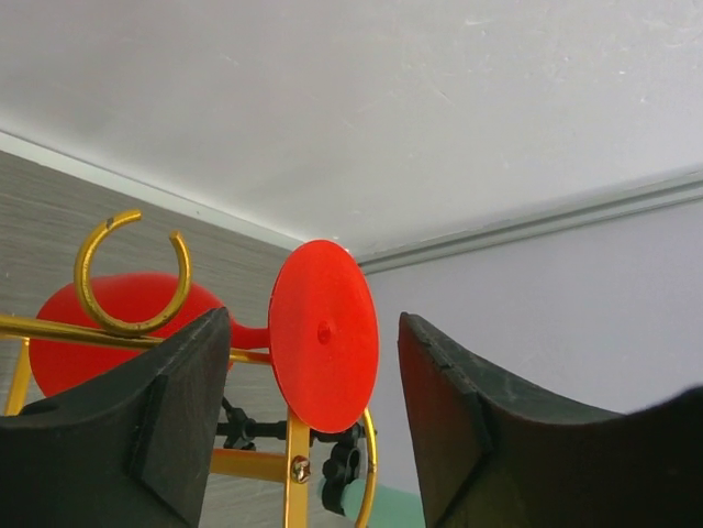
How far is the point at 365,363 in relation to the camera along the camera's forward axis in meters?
0.204

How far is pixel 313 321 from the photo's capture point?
18.3cm

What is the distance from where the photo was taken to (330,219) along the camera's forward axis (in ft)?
2.270

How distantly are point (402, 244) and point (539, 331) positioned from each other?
254 mm

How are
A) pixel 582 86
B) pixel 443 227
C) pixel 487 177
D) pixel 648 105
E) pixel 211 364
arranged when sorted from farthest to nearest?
pixel 443 227
pixel 487 177
pixel 648 105
pixel 582 86
pixel 211 364

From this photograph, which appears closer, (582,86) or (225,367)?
(225,367)

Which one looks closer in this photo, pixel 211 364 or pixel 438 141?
pixel 211 364

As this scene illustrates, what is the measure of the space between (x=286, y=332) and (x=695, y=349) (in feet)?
2.054

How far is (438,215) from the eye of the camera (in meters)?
0.707

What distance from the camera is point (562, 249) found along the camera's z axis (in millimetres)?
717

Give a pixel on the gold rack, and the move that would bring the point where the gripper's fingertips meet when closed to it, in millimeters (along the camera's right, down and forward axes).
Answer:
(127, 328), offset (-50, -1, -19)

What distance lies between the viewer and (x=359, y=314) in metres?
0.208

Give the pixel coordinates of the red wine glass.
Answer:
[321, 336]

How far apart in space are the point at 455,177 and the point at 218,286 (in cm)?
32.3

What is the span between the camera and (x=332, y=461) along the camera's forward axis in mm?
406

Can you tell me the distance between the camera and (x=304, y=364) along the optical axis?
6.88 inches

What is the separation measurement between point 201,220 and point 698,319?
630 millimetres

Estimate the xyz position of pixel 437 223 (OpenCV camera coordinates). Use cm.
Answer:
(13.1, -6.2, 73.9)

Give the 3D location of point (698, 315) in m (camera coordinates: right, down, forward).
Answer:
(0.428, 0.063, 0.611)
